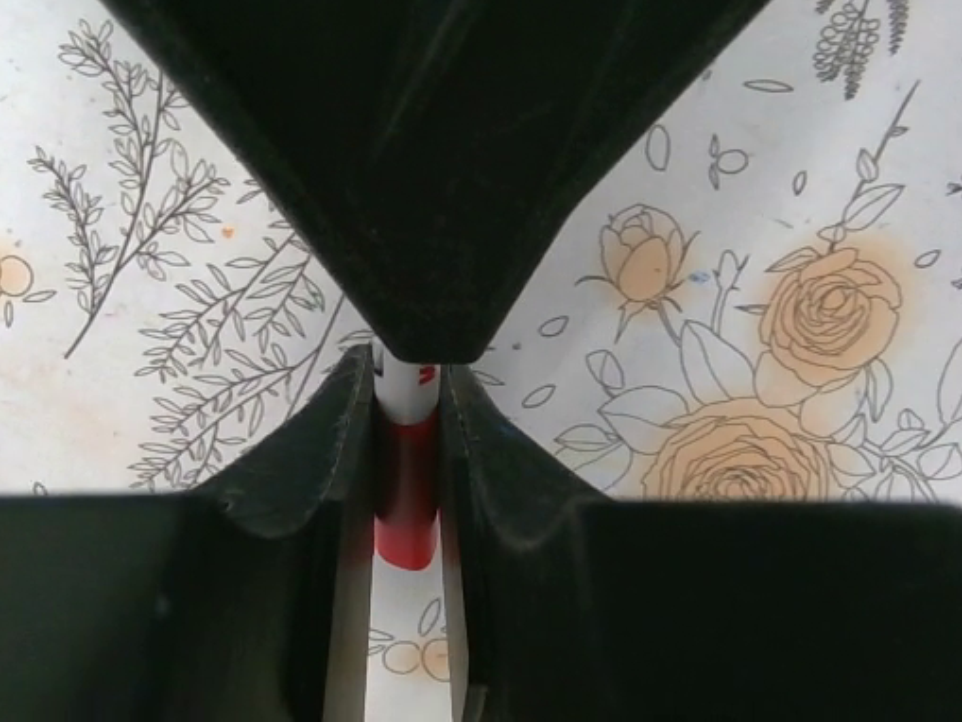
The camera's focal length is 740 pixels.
How far are you from the red-capped pen? Measure from the fingertips. (in inches)
approximately 1.6 inches

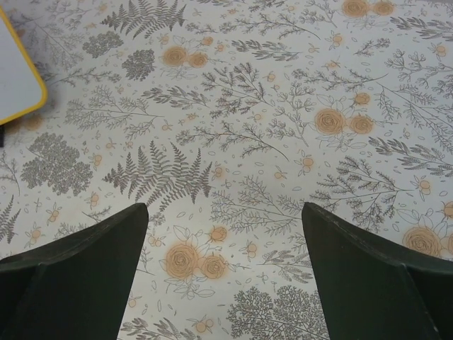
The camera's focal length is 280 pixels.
How far are you from the whiteboard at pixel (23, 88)? Measure from the fingertips. (in inches)
approximately 16.6 inches

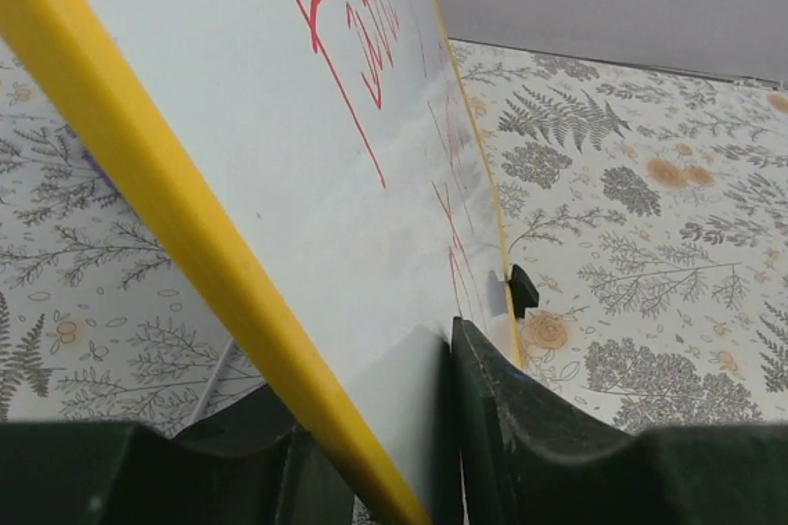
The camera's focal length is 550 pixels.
How far are you from the board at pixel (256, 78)? Measure from the fingertips. (in inches)
approximately 3.4 inches

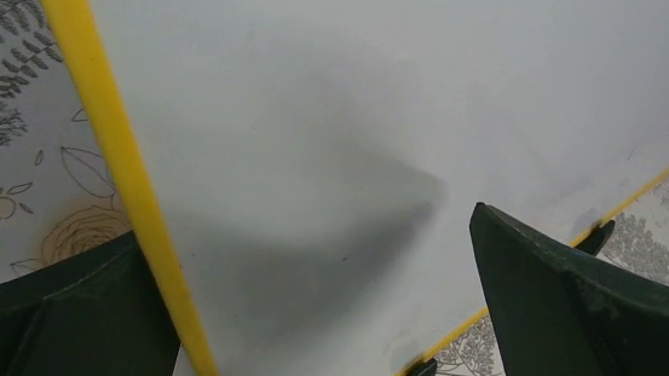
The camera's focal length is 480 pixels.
How far are you from the whiteboard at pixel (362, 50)? Measure from the fingertips. (in inches)
approximately 2.4 inches

